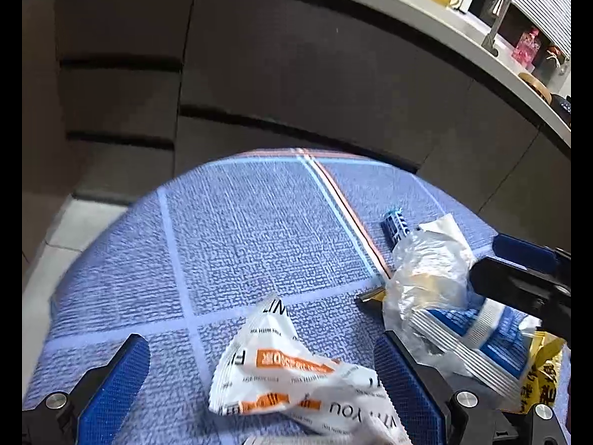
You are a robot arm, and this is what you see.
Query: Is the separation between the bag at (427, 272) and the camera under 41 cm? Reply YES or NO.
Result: YES
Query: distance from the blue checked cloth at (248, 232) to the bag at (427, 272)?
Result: Around 13.4 cm
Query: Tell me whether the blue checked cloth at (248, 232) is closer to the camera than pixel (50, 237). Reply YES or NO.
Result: YES
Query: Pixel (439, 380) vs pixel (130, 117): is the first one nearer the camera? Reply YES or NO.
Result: YES
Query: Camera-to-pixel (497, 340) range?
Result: Around 14.1 cm
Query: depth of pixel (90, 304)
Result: Around 15.0 cm
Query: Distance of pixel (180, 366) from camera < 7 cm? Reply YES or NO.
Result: NO
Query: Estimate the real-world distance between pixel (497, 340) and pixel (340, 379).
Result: Around 9.9 cm
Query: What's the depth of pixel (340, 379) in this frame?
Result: Around 13.1 cm
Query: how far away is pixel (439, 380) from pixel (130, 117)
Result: Around 83.7 cm
